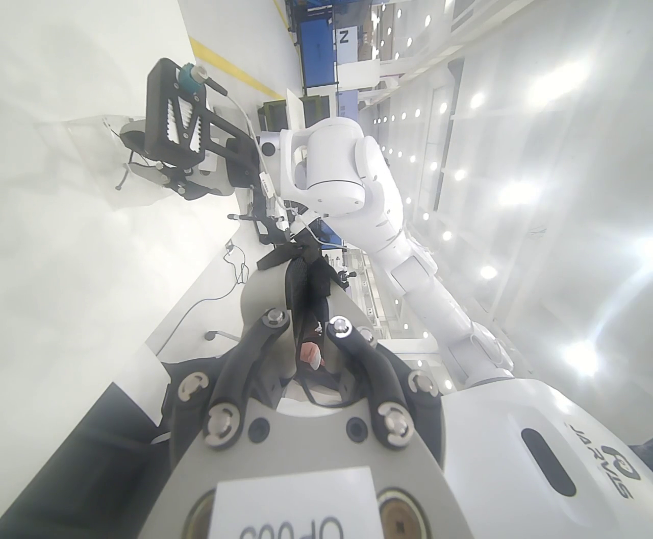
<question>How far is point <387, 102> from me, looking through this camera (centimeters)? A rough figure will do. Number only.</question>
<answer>590</answer>
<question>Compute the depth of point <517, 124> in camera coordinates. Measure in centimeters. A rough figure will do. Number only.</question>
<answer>356</answer>
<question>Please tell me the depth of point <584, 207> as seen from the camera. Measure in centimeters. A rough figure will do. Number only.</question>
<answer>294</answer>
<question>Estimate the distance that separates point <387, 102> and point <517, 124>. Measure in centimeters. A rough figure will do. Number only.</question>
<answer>335</answer>
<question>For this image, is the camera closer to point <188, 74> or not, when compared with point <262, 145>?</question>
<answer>Yes.</answer>
